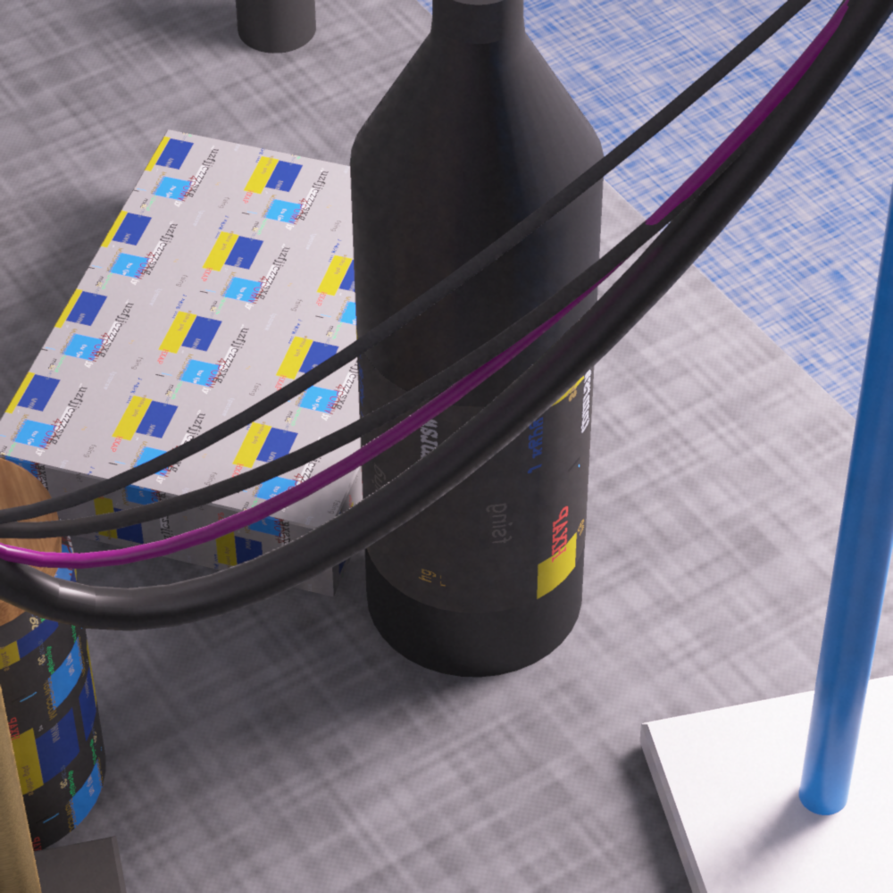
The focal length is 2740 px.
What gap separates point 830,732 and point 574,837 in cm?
11.1

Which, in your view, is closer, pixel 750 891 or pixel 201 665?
pixel 750 891

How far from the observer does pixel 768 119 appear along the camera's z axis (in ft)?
2.522

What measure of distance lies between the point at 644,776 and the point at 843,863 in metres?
0.088

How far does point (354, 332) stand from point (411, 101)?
25.9cm

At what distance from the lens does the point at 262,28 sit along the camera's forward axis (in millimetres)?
1342

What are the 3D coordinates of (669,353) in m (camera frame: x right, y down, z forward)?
(0.098, -0.041, 1.210)

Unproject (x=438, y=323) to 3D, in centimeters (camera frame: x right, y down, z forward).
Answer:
(-0.3, -4.2, 94.5)

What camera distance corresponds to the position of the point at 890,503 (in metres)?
0.896

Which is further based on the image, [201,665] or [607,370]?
[607,370]

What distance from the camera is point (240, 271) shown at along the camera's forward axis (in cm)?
118.6

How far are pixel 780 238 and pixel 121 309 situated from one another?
4.438 ft

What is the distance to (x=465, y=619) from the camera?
1060 millimetres

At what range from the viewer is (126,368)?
114.7 cm

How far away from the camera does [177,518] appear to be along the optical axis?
1.108 meters

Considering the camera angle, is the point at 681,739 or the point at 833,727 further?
the point at 681,739

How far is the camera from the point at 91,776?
1026 mm
